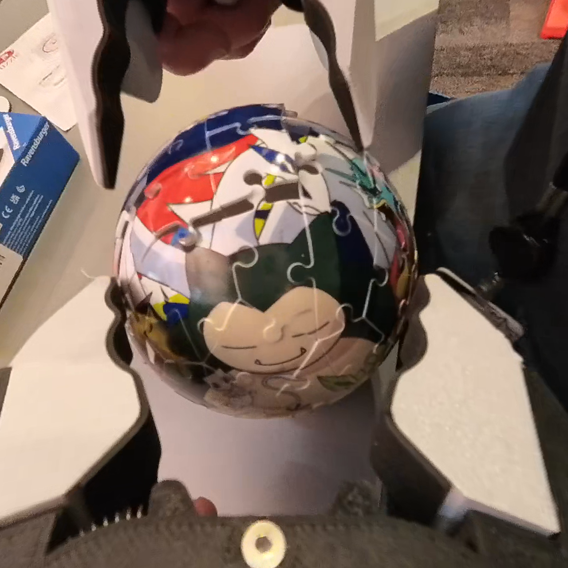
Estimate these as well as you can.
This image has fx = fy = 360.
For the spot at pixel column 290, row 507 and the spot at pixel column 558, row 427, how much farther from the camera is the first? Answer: That's about 0.113 m.
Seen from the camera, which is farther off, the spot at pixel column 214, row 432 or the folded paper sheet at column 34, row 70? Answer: I'd go with the folded paper sheet at column 34, row 70.
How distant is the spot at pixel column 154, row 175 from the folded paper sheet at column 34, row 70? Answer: ~0.430 m
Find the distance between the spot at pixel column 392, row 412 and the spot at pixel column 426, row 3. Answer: 0.379 m
